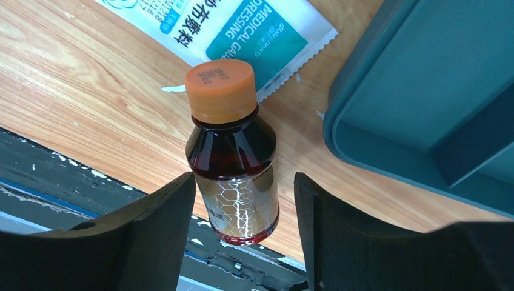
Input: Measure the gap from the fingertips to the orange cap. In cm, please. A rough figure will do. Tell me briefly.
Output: About 7 cm.
